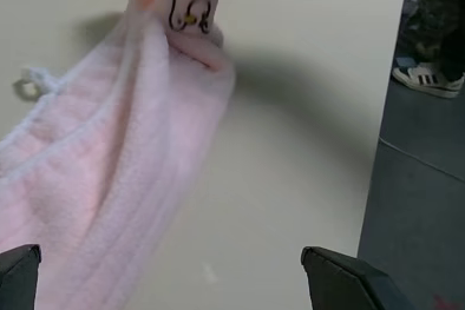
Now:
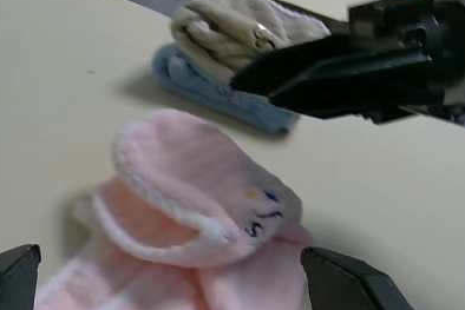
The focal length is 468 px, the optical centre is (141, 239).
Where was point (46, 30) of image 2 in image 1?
out of view
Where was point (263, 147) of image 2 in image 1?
out of view
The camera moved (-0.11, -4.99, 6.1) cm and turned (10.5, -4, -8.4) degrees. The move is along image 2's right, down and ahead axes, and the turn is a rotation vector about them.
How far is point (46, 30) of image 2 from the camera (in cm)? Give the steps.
Same point in image 1: out of view, so can't triangulate
Depth by eye ≈ 56.5 cm
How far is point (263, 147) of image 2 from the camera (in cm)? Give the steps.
Same point in image 1: out of view, so can't triangulate
Depth by eye ≈ 43.7 cm
